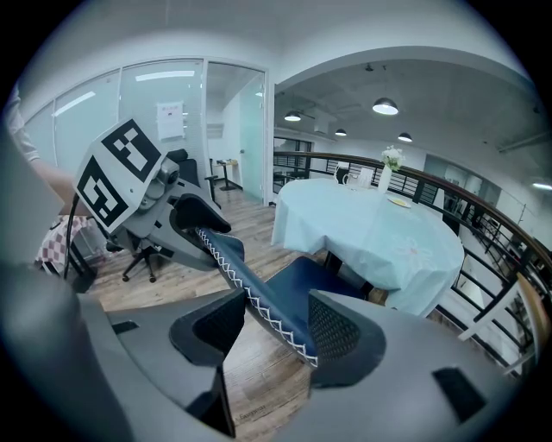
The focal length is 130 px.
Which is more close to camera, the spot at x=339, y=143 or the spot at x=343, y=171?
The spot at x=343, y=171

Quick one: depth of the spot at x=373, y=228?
Approx. 33.7 centimeters

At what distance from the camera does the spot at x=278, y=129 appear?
Approx. 389.4 centimeters

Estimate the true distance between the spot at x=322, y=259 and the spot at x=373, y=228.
Approx. 98.8 centimeters

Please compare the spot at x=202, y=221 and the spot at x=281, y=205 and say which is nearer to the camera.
The spot at x=202, y=221

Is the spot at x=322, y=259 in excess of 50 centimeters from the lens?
Yes

